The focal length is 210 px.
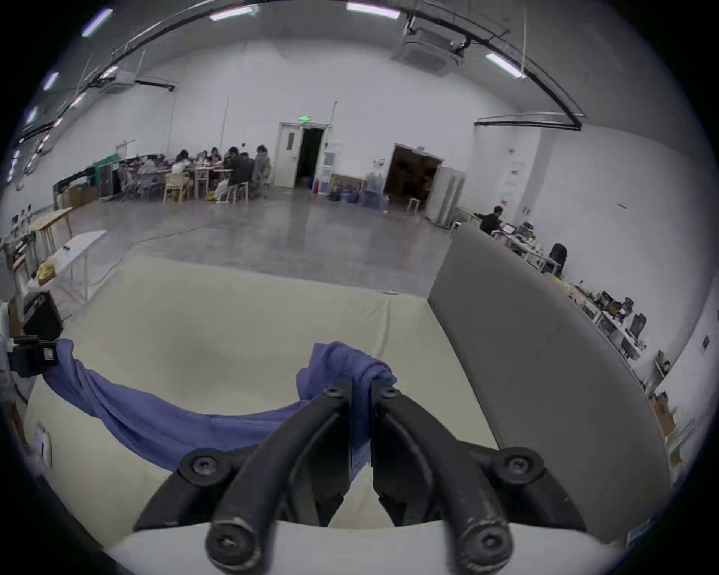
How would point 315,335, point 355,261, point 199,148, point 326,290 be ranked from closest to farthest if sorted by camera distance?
1. point 315,335
2. point 326,290
3. point 355,261
4. point 199,148

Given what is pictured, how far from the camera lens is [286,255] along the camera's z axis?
7.938 feet

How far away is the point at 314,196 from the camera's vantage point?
5.558 meters

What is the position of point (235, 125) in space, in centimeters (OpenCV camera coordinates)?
(-376.9, -493.3, 450.4)

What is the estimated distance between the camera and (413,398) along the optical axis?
658 mm

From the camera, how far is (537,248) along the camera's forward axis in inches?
125.34

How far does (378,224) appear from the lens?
15.012 ft

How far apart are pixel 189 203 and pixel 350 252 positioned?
3913mm

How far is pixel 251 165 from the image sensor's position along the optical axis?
144.39 inches

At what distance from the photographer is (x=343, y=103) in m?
4.598

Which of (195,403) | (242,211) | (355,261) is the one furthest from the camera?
(242,211)

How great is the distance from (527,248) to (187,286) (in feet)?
15.630

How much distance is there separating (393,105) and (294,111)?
289.7 cm

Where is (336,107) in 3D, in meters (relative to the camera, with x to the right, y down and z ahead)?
(-0.672, -5.156, 4.652)

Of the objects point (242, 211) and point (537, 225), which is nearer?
point (242, 211)

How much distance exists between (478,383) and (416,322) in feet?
1.397

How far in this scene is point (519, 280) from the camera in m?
0.591

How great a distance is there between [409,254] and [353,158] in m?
4.019

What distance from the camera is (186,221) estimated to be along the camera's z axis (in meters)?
2.685

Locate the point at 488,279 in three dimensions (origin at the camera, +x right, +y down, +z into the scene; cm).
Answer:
(51.1, -3.2, 74.5)

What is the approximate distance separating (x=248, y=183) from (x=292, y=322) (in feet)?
14.354

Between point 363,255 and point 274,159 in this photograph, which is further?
point 274,159
